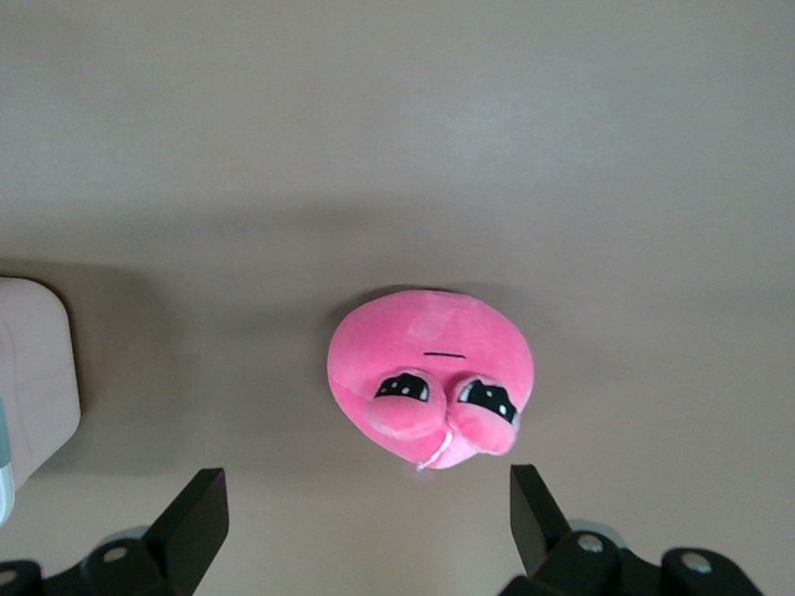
- Edge to edge, how wide is the pink plush at (431, 369)? (Unit: centimeters) No need to be exact. Spell it out.
- eighteen centimetres
- the depth at the dark eye at (487, 396)? (Unit: centimeters) No need to be exact. Spell it out.
- thirty-six centimetres
